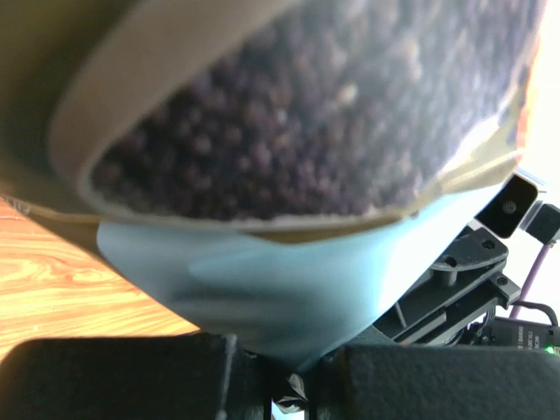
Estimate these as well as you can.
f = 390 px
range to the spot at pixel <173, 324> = 0.426m
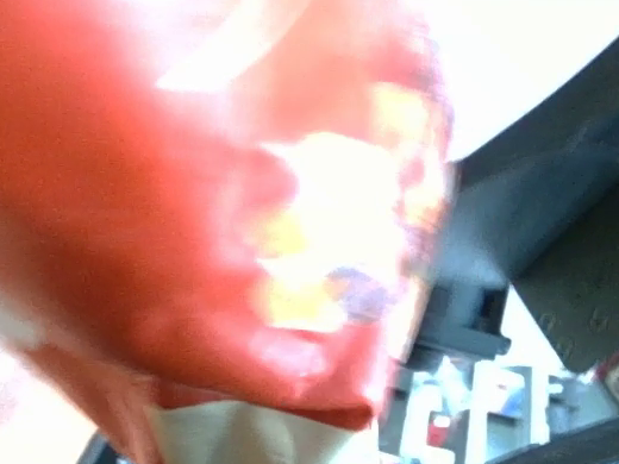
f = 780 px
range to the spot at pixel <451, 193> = 0.198m
